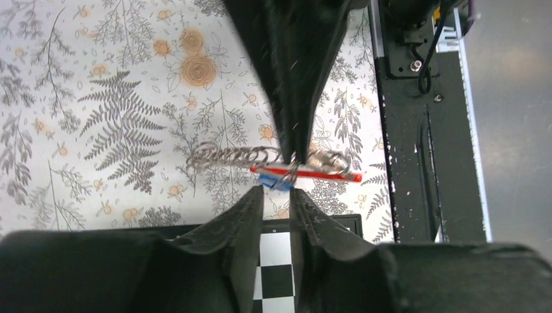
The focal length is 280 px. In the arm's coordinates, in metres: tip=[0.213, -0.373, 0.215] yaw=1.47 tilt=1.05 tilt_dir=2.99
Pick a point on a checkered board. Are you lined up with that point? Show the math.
Checkered board: at (275, 285)
Spot straight below the gripper: (262, 202)
Gap right in the image: about 0.014 m
Gap up in the image: about -0.093 m
Image right, in the arm's axes = (cos(yaw), sin(yaw)) = (cos(1.47), sin(1.47)) = (0.101, 0.995)
Image up, in the arm's axes = (-sin(yaw), cos(yaw)) = (-0.995, 0.101)
Move = gap right * image right + gap up * image up = 0.014 * (0.101, 0.995) + (-0.093) * (-0.995, 0.101) = (0.094, 0.005) m
Goal = tip + move = (0.213, -0.373) + (0.094, 0.005) = (0.307, -0.368) m
Length of the move = sqrt(0.094^2 + 0.005^2) = 0.094 m
Lined up (within 0.02 m)? 0.094 >= 0.02, so no
